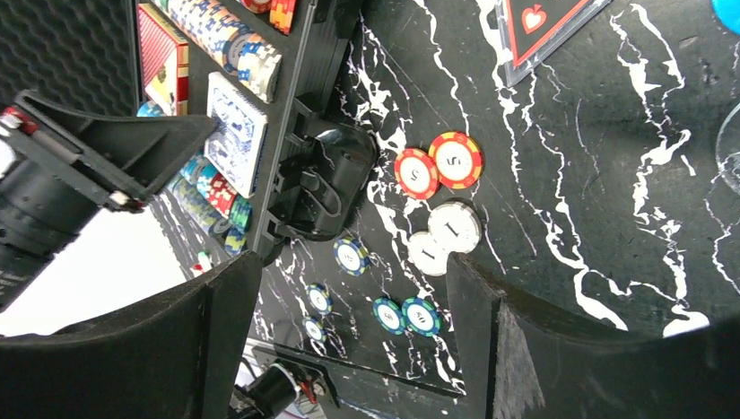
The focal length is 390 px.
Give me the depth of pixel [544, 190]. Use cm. 23.6 centimetres
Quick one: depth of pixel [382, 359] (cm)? 42.2 centimetres
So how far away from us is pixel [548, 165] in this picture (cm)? 22.8 centimetres
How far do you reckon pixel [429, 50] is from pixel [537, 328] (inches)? 8.5 inches
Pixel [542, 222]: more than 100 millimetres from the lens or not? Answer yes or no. yes
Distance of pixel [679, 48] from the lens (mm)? 171 millimetres
